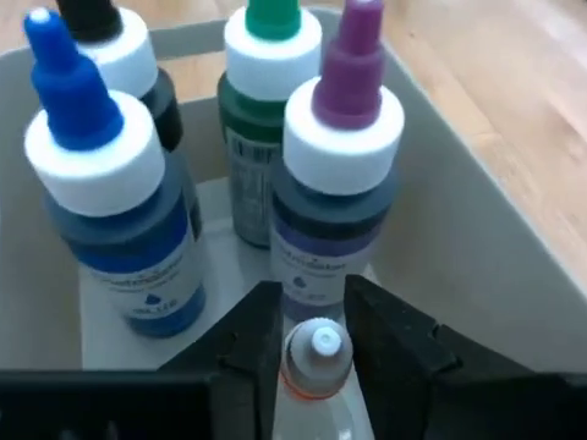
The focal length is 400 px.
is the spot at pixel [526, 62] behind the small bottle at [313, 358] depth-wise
yes

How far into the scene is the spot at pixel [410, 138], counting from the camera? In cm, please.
About 14.0 centimeters.

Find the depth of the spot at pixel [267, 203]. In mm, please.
I'd say 158 millimeters.

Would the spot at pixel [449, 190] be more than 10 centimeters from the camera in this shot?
yes

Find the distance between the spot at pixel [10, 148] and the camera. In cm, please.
The depth is 12.8 centimeters.

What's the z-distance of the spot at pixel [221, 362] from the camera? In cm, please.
6.0 centimeters from the camera.

